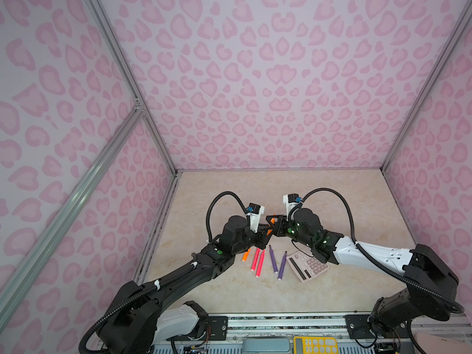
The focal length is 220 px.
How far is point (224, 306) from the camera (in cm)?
80.2
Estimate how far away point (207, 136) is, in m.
1.103
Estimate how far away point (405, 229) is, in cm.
99.8
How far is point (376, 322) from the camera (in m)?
0.656
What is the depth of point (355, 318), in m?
0.767
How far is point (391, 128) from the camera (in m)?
1.074
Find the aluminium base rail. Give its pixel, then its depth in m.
(357, 324), 0.754 m
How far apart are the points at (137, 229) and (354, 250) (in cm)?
87.9
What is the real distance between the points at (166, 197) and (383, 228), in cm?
108.7
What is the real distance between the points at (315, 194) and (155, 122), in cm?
80.9
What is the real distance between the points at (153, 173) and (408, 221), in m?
1.264
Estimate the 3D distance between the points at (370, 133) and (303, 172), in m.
0.383
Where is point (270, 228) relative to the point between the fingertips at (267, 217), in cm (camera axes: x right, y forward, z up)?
0.9, -3.5, -3.3
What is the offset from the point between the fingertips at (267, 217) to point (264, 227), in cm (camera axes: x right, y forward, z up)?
-1.1, -7.3, -2.4
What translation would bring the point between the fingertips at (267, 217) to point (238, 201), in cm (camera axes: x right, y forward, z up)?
-9.1, -11.5, 6.5
